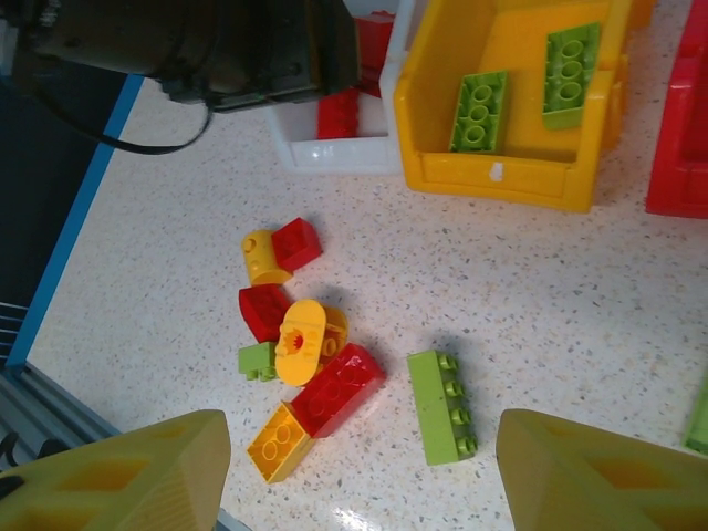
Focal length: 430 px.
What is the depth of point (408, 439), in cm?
28.4
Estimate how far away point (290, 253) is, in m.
0.356
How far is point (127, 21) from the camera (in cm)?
16.1
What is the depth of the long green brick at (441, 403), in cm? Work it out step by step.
Physical size ≈ 6.2 cm
Edges: (431, 351), (453, 462)
Size in pixels = √((453 - 431)² + (462 - 351)²) = 113 px
Distance from the camera = focal length × physical size / size in pixels = 430 × 6.2 / 113 = 23.6 cm
